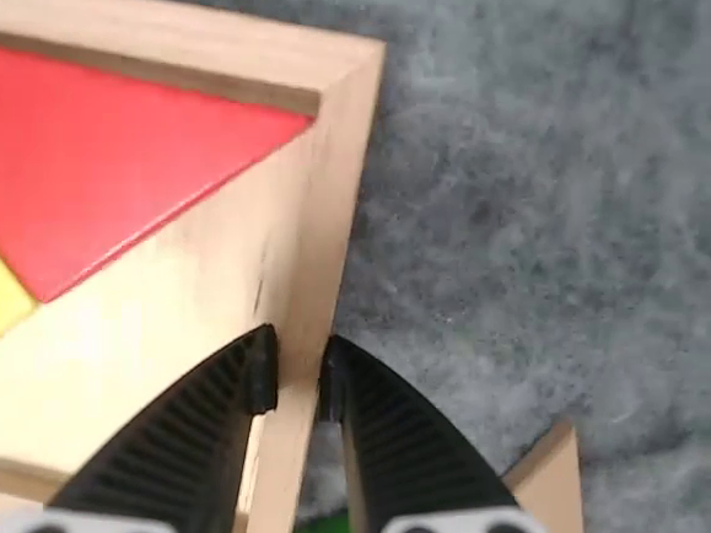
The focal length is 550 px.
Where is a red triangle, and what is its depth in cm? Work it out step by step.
Location: (68, 159)
Endpoints: (70, 286), (117, 77)
Apparent span = sqrt((117 - 70)^2 + (286 - 77)^2) = 214 px
Physical span: about 4.6 cm
Distance from the camera = focal length * physical span / apparent span = 550 * 4.6 / 214 = 11.8 cm
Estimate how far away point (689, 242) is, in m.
0.125
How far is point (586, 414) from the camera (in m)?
0.138
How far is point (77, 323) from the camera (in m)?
0.130
